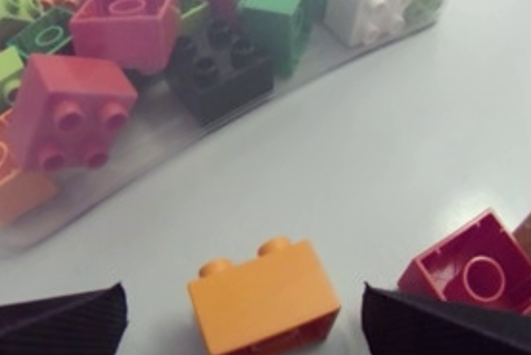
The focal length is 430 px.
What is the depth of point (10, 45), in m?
0.083
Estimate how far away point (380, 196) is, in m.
0.144
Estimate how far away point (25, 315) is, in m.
0.066
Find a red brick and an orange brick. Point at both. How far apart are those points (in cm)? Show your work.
Red brick: pixel (474, 263), depth ≈ 10.5 cm
Orange brick: pixel (261, 302), depth ≈ 9.6 cm
Gap across the image ≈ 5.9 cm
Depth gap = 10.5 − 9.6 = 0.9 cm
Straight-line distance = √(gap across the image² + depth gap²) = √(5.9² + 0.9²) = 6.0 cm
